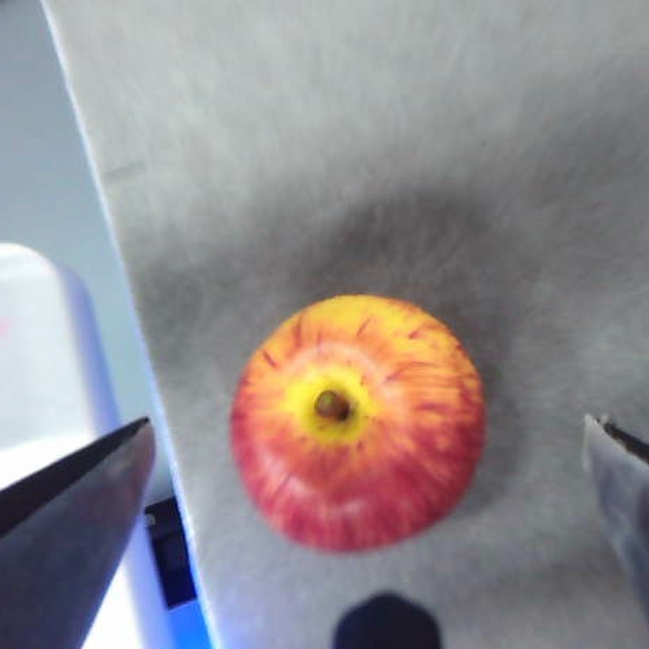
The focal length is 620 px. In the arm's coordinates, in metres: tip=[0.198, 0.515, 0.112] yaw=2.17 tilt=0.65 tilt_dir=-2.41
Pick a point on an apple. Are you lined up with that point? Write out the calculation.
Apple: pixel (358, 422)
Spot straight below the gripper: (384, 441)
Gap right in the image ≈ -0.007 m
Gap up in the image ≈ 0.005 m
Image right, in the arm's axes = (cos(yaw), sin(yaw)) = (cos(2.17), sin(2.17)) = (-0.564, 0.826)
Image up, in the arm's axes = (-sin(yaw), cos(yaw)) = (-0.826, -0.564)
Move = gap right * image right + gap up * image up = -0.007 * (-0.564, 0.826) + 0.005 * (-0.826, -0.564) = (0.000, -0.009) m
Target = tip + move = (0.198, 0.515) + (0.000, -0.009) = (0.198, 0.506) m
Length of the move = sqrt(0.000^2 + (-0.009)^2) = 0.009 m
Lined up (within 0.02 m)? 0.009 < 0.02, so yes
